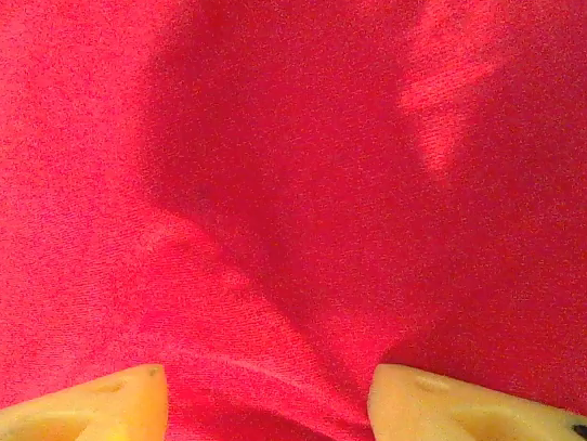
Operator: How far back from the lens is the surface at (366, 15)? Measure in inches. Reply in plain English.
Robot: Somewhere near 3.2 in.
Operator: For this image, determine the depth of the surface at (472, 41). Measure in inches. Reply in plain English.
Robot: The camera is 2.9 in from the surface at (472, 41).
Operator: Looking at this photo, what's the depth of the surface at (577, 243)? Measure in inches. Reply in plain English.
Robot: Close to 2.8 in.
